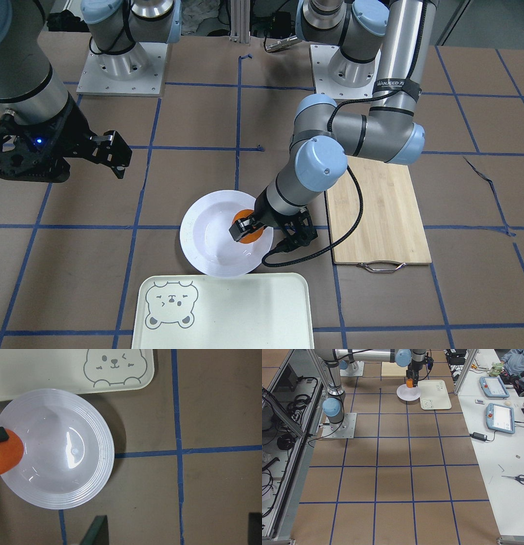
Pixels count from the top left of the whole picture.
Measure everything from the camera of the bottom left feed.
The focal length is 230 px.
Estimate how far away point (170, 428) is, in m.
0.433
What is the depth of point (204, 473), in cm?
44.6
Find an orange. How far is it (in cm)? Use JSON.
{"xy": [9, 451], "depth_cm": 35.8}
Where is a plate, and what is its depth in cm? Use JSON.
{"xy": [64, 465], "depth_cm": 44.7}
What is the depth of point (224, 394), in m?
0.419
